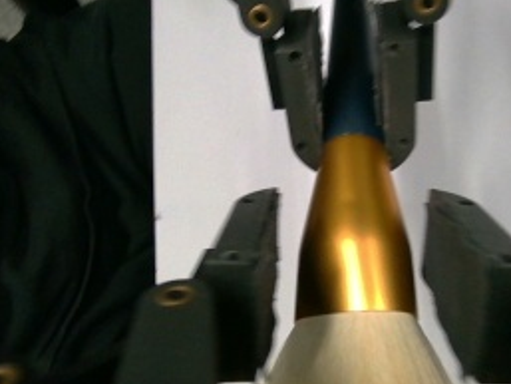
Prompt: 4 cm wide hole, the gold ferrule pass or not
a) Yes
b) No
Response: a

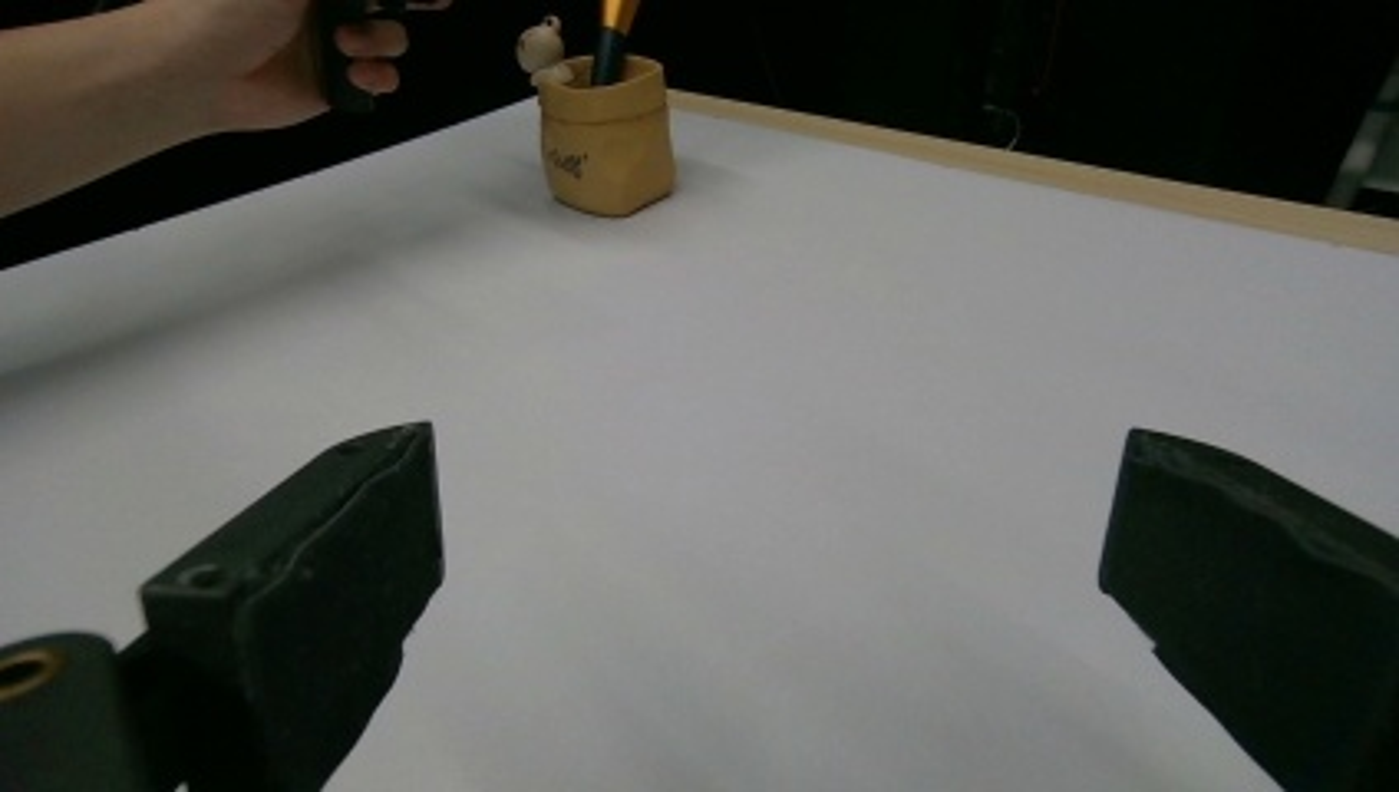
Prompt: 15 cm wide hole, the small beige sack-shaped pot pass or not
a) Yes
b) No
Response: a

